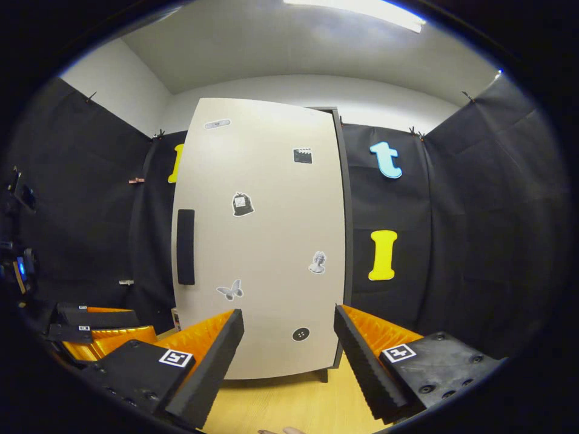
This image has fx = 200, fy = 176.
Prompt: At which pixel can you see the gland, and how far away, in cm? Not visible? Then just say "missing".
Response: missing

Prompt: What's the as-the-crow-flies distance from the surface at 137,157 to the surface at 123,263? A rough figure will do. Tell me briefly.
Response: Best guess: 80 cm.

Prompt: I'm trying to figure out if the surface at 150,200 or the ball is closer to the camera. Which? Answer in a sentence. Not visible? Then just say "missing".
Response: missing

